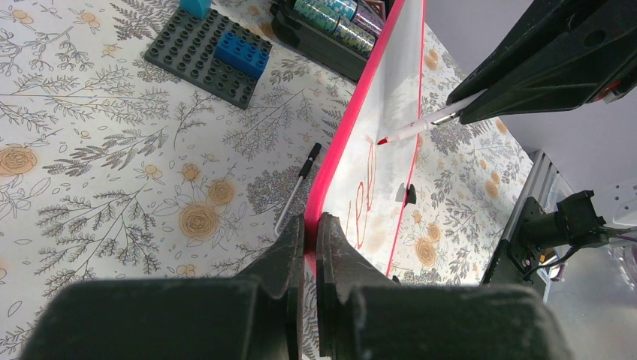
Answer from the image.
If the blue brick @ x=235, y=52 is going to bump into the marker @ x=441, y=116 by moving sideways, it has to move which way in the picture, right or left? Right
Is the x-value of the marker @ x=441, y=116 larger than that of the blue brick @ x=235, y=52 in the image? Yes
